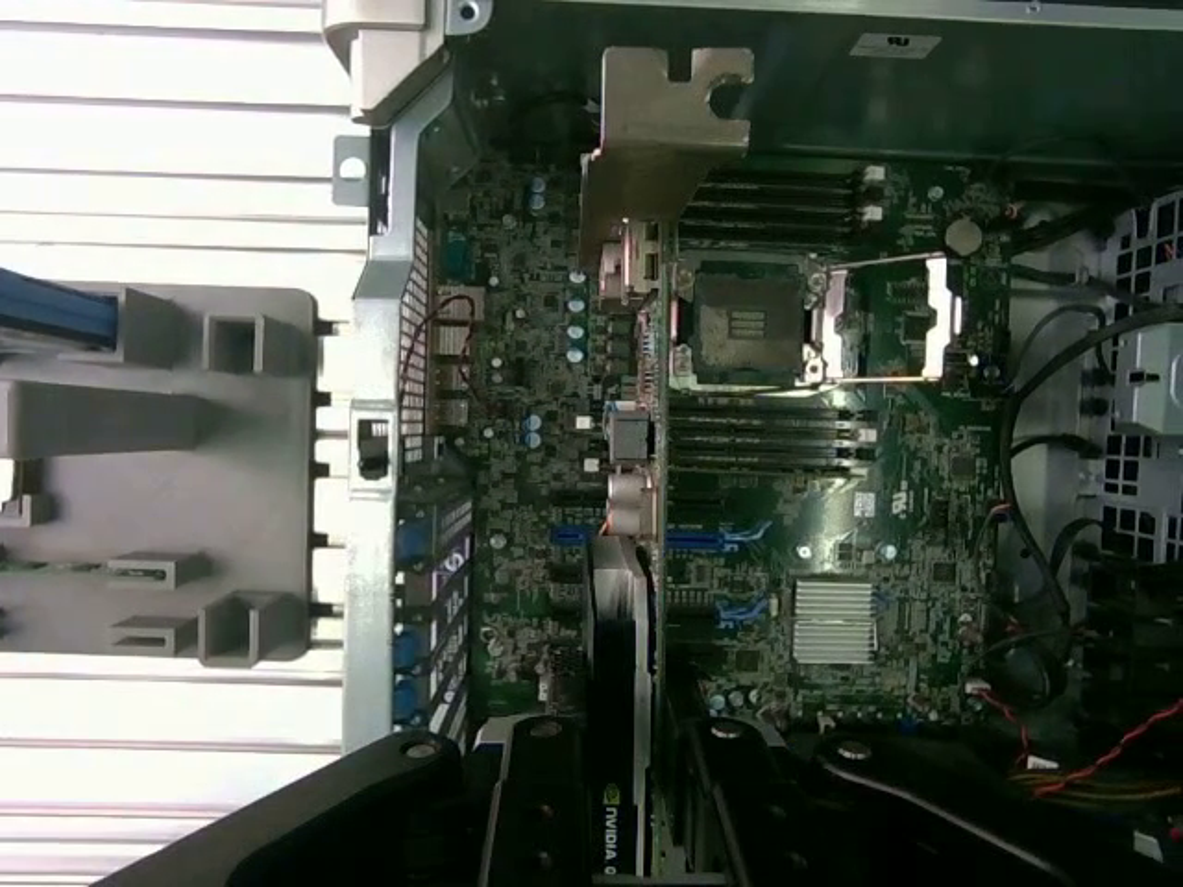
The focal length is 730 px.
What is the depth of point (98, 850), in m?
0.414
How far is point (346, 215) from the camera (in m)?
0.405
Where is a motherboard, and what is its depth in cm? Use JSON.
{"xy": [823, 544], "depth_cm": 39.4}
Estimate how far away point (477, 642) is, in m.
0.395
